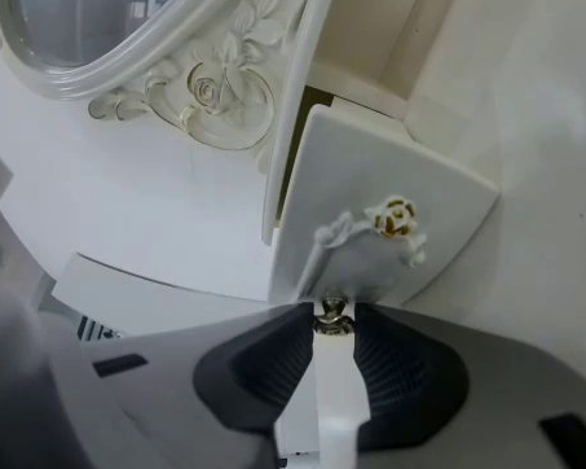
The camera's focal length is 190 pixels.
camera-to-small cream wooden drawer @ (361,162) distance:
61mm
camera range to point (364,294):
106mm
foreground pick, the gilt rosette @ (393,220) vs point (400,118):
the gilt rosette @ (393,220)
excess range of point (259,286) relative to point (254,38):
594mm
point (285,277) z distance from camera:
108mm
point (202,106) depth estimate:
209mm
